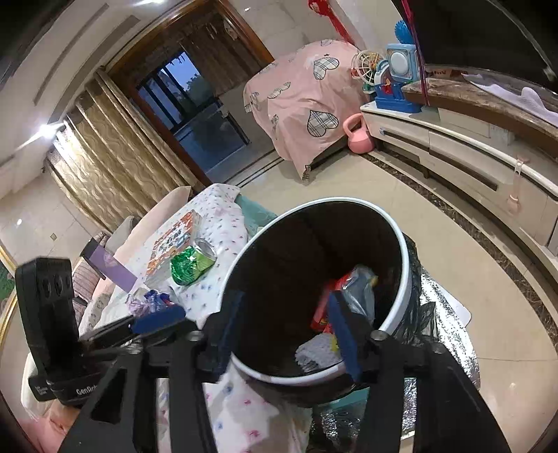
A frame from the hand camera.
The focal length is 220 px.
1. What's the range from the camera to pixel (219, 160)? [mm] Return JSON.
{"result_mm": 3527}
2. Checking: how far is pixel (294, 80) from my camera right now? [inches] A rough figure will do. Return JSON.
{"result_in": 49}
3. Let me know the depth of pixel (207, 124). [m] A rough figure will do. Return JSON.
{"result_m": 3.11}
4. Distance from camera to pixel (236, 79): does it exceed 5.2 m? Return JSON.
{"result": false}
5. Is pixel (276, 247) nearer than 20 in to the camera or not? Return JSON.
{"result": true}
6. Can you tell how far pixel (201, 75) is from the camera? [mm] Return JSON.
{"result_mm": 2536}
